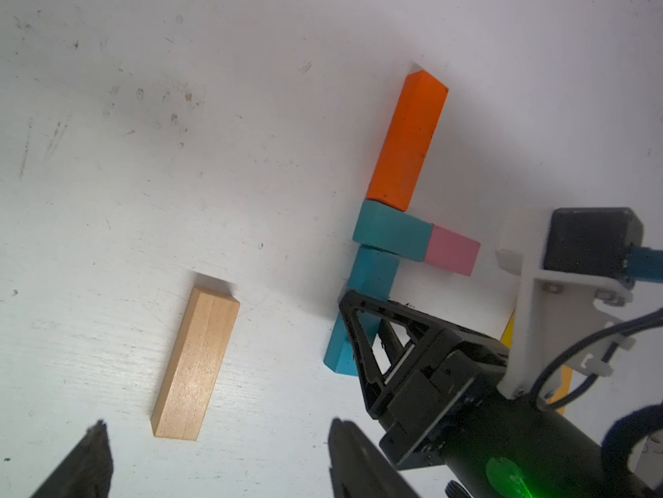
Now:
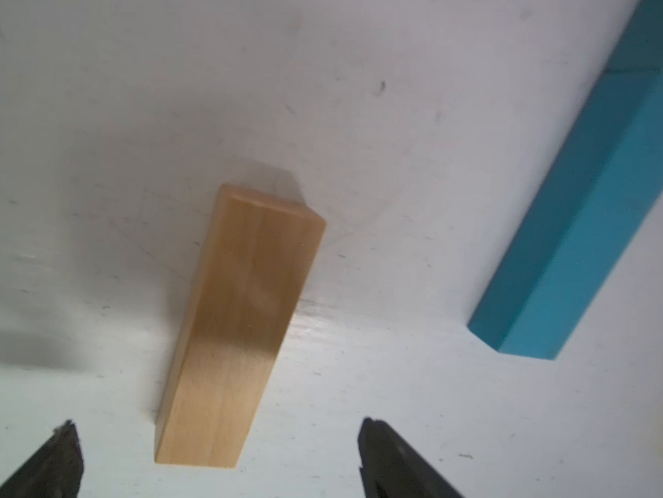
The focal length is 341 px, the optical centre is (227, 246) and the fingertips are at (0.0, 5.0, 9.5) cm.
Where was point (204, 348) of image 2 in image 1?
[182, 370]
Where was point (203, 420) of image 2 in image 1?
[181, 411]
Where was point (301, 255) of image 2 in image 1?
[229, 319]
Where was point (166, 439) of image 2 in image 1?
[161, 422]
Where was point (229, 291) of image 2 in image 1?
[196, 338]
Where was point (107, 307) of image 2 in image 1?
[134, 347]
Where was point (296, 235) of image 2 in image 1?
[227, 310]
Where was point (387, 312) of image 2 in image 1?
[273, 349]
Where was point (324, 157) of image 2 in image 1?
[239, 274]
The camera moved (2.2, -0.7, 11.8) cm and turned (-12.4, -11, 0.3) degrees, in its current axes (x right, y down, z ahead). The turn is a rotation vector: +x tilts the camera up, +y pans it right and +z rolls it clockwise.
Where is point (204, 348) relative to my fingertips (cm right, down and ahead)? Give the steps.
In image 1: (182, 370)
Lens distortion: small, but non-square pixels can throw off triangulation
Depth ≈ 10.3 cm
Right of the camera ≈ -0.7 cm
Down from the camera ≈ 2.9 cm
From the fingertips = (right, down, depth) − fingertips = (-0.7, 2.9, 10.3) − (0.0, 5.0, 9.5) = (-0.7, -2.1, 0.8) cm
If I closed now, would that point be between the fingertips? no
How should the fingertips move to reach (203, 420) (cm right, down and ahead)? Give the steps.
In image 1: (181, 411)
Lens distortion: small, but non-square pixels can throw off triangulation
Depth ≈ 11.3 cm
Right of the camera ≈ -0.8 cm
Down from the camera ≈ 5.4 cm
From the fingertips = (right, down, depth) − fingertips = (-0.8, 5.4, 11.3) − (0.0, 5.0, 9.5) = (-0.8, 0.4, 1.8) cm
If I closed now, would that point be between the fingertips? maybe
